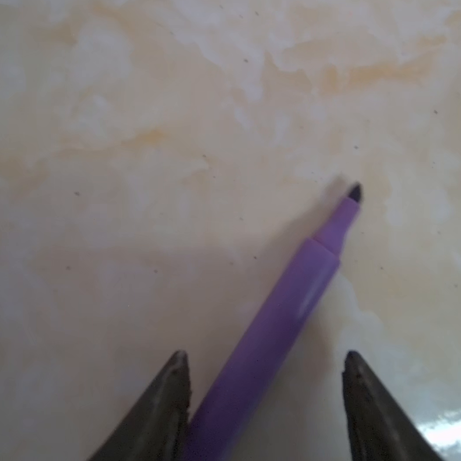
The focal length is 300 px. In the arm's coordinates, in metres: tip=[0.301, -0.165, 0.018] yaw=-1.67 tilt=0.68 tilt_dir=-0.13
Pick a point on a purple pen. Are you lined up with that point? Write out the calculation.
Purple pen: at (209, 431)
Where the gripper would land if lowered vertically: (261, 370)
Gap right in the picture ≈ -0.016 m
Gap up in the picture ≈ -0.014 m
Picture right, in the arm's axes = (cos(yaw), sin(yaw)) = (cos(-1.67), sin(-1.67)) = (-0.099, -0.995)
Picture up, in the arm's axes = (-sin(yaw), cos(yaw)) = (0.995, -0.099)
Move = gap right × picture right + gap up × picture up = -0.016 × (-0.099, -0.995) + (-0.014) × (0.995, -0.099) = (-0.012, 0.017) m
Target = tip + move = (0.301, -0.165) + (-0.012, 0.017) = (0.289, -0.148) m
Length of the move = √((-0.012)² + 0.017²) = 0.021 m
Lined up (within 0.02 m)? 0.021 ≥ 0.02, so no
